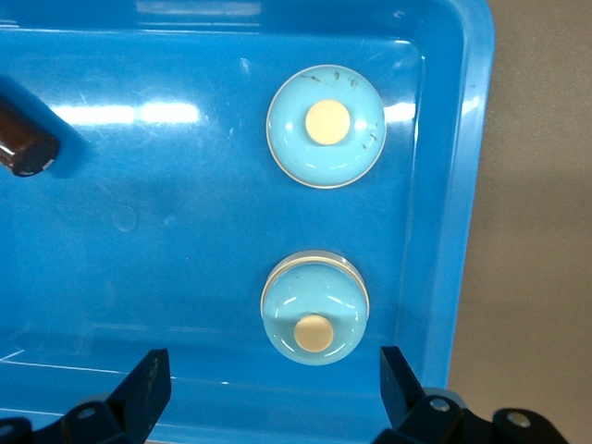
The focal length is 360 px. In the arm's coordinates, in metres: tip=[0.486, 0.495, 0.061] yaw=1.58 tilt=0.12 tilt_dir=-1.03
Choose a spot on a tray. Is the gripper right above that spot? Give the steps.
Tray: at (141, 245)
Spot straight below the gripper: (281, 329)
Gap right in the image ~ -0.093 m
Gap up in the image ~ 0.036 m
Image right, in the arm's axes = (cos(yaw), sin(yaw)) = (cos(1.58), sin(1.58)) = (-0.009, 1.000)
Image up, in the arm's axes = (-sin(yaw), cos(yaw)) = (-1.000, -0.009)
Move = gap right * image right + gap up * image up = -0.093 * (-0.009, 1.000) + 0.036 * (-1.000, -0.009) = (-0.035, -0.093) m
New position = tip + move = (0.486, 0.495) + (-0.035, -0.093) = (0.451, 0.402) m
Distance to move = sqrt((-0.035)**2 + (-0.093)**2) = 0.099 m
Lined up (within 0.02 m)? 0.099 >= 0.02, so no
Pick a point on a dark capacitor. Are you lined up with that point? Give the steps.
Dark capacitor: at (30, 150)
Spot straight below the gripper: (281, 329)
Gap right in the image ~ -0.141 m
Gap up in the image ~ 0.094 m
Image right, in the arm's axes = (cos(yaw), sin(yaw)) = (cos(1.58), sin(1.58)) = (-0.009, 1.000)
Image up, in the arm's axes = (-sin(yaw), cos(yaw)) = (-1.000, -0.009)
Move = gap right * image right + gap up * image up = -0.141 * (-0.009, 1.000) + 0.094 * (-1.000, -0.009) = (-0.093, -0.142) m
New position = tip + move = (0.486, 0.495) + (-0.093, -0.142) = (0.393, 0.353) m
Distance to move = sqrt((-0.093)**2 + (-0.142)**2) = 0.170 m
Lined up (within 0.02 m)? 0.170 >= 0.02, so no
